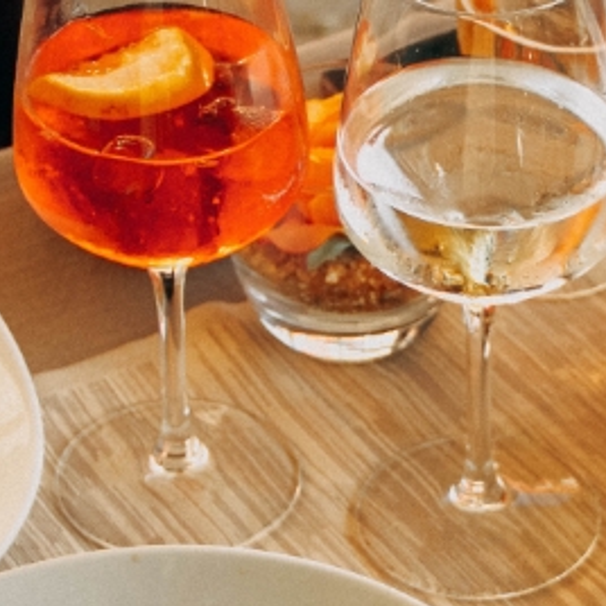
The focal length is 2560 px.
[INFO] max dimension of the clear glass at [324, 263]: 10.2 centimetres
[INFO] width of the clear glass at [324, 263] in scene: 6.6 centimetres
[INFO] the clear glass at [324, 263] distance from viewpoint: 85.7 centimetres
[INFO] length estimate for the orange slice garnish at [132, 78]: 5.5 centimetres
